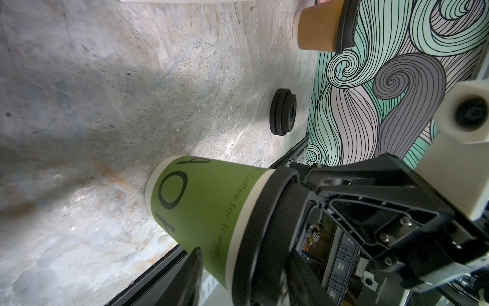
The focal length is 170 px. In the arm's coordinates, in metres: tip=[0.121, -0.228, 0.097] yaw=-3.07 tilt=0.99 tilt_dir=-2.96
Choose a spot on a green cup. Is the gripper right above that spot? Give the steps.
Green cup: pixel (201, 195)
Spot straight below the gripper: (239, 256)
Error right in the image ~ 0.008 m (measured parallel to the ground, though from here the point appears left of the landing spot)
Error up in the image ~ 0.019 m
Image right, in the arm's axes = (cos(yaw), sin(yaw)) = (cos(-3.07), sin(-3.07)) = (-0.997, -0.072)
Image up, in the arm's axes = (-sin(yaw), cos(yaw)) = (0.072, -0.997)
Move = error right * image right + error up * image up = 0.008 * (-0.997, -0.072) + 0.019 * (0.072, -0.997) = (-0.007, -0.020) m
New position = tip + move = (0.121, -0.228) + (-0.007, -0.020) = (0.114, -0.248) m
Distance to move = sqrt((-0.007)**2 + (-0.020)**2) = 0.021 m
Lined up (within 0.02 m)? 0.021 >= 0.02, so no
